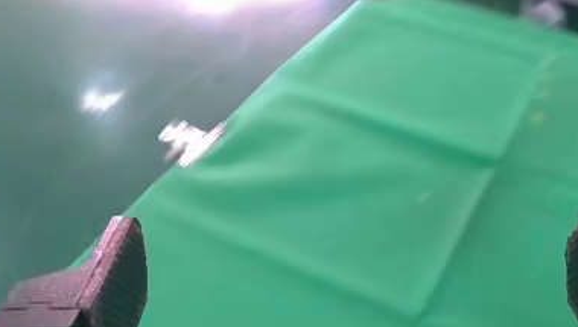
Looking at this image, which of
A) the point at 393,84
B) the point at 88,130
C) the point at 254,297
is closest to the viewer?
the point at 254,297

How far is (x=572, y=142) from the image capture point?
0.82m

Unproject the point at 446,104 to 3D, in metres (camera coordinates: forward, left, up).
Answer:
(0.864, -0.206, 0.077)

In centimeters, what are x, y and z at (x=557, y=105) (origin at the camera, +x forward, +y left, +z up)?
(87.3, -35.8, 7.7)

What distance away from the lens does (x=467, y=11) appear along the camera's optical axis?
3.416 feet

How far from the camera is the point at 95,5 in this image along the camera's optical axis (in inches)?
88.87

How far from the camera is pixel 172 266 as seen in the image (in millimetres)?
642

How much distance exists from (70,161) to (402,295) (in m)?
1.28

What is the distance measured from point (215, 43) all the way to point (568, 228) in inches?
63.12

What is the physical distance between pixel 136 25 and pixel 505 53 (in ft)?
4.93

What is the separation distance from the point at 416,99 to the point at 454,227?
0.732 feet

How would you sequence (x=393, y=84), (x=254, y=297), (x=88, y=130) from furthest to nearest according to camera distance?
(x=88, y=130), (x=393, y=84), (x=254, y=297)

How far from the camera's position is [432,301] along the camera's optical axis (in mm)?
629

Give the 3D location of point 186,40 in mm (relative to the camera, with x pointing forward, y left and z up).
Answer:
(2156, 326, 391)

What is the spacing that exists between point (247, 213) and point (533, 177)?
1.115 feet

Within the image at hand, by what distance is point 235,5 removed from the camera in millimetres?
2331

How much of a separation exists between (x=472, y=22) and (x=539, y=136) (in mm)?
270

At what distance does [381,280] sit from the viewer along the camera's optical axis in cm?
64.6

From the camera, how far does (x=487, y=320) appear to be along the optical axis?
617 millimetres

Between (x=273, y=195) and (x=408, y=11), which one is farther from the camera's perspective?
(x=408, y=11)

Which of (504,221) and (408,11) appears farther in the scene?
(408,11)

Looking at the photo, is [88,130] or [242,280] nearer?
[242,280]

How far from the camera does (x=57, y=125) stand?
1.82 meters
